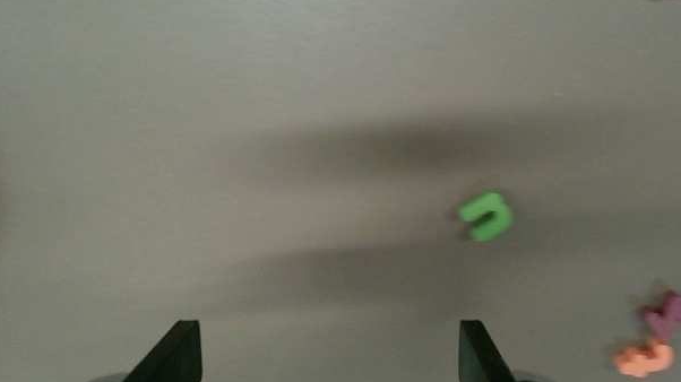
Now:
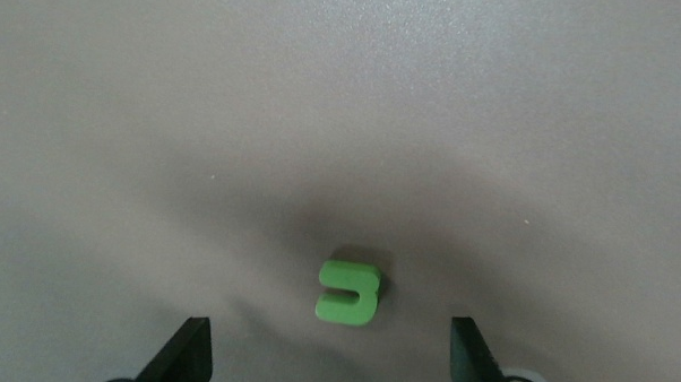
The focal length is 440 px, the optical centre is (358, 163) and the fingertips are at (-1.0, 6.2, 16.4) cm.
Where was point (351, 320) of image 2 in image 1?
[500, 229]
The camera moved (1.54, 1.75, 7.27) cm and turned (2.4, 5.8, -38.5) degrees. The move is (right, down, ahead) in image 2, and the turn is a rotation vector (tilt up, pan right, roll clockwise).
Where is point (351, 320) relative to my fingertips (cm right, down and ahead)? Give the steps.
Match in image 1: (500, 229)
Lens distortion: small
Corrected for the turn = (500, 229) rotated by (-2.4, -5.8, 38.5) degrees = (380, 304)
Disparity in x = 380 - 351 = 29 px
Pixels from centre = 380 - 358 = 22 px
Depth = (focal length · move right - pixels from centre · move ahead) / disparity = (440 · 1.54 - 22 · 7.27) / 29 = (677.6 - 159.94) / 29 = 517.66 / 29 = 17.9 cm
Right of the camera = (x - centre x) · depth / focal length = (351 - 358) · 17.9 / 440 = -0.3 cm
Down from the camera = (y - centre y) · depth / focal length = (320 - 163) · 17.9 / 440 = 6.4 cm
Offset = (right, down, depth) - fingertips = (-0.3, 6.4, 17.9) - (-1.0, 6.2, 16.4) = (0.7, 0.2, 1.5) cm
If I closed now, would that point be between the fingertips? maybe
